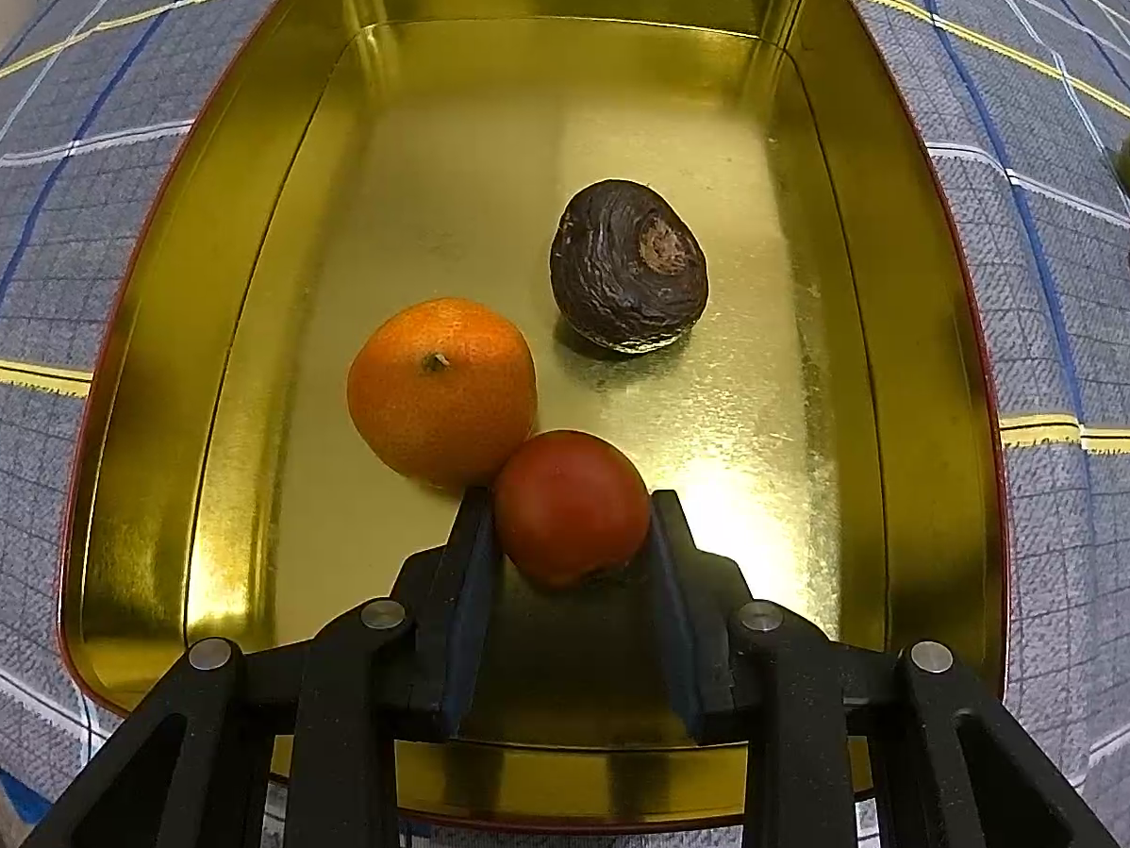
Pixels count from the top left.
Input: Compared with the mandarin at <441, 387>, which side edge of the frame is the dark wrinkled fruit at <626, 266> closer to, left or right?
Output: right
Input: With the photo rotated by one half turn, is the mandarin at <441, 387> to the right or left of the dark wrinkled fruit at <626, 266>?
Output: right
